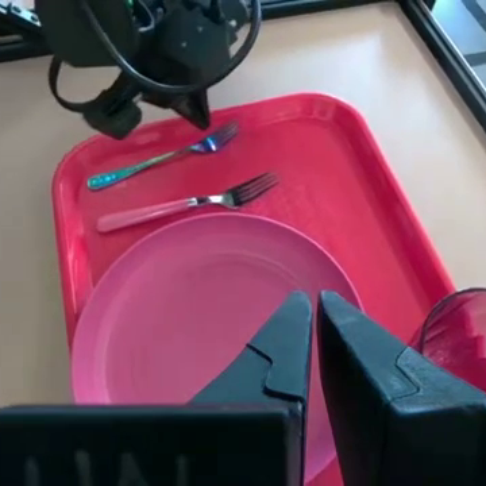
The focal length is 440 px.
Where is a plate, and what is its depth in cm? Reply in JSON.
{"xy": [199, 282], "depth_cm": 43.2}
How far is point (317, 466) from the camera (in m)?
0.35
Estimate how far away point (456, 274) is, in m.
0.45
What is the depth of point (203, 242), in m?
0.43
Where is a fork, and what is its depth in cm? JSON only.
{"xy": [257, 186], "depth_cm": 49.0}
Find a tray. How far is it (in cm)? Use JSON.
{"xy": [304, 137], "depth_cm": 53.1}
